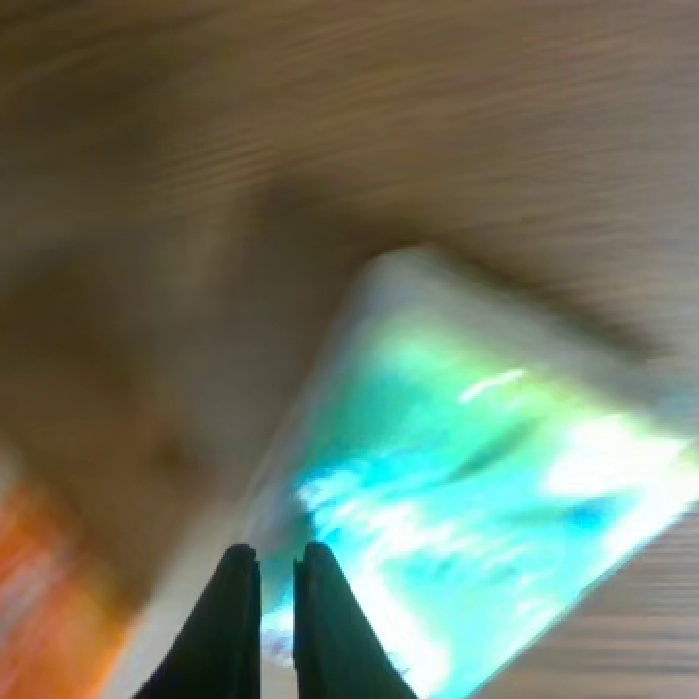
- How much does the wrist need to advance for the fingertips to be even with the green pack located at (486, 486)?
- 8 mm
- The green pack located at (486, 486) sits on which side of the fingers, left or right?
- right
